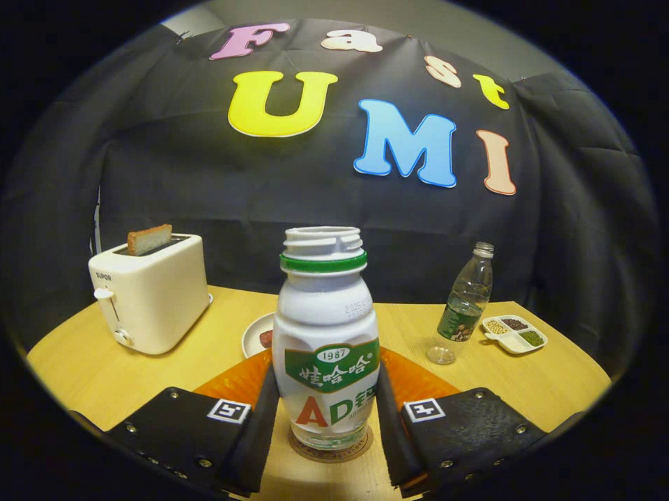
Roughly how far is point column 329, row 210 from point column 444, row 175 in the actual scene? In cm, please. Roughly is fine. 37 cm
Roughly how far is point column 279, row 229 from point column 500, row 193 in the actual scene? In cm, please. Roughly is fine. 75 cm
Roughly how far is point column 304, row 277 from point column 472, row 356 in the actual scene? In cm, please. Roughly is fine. 38 cm
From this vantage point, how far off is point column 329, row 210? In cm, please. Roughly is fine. 57 cm
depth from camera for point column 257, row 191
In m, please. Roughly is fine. 0.54 m
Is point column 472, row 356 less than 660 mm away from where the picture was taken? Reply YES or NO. YES
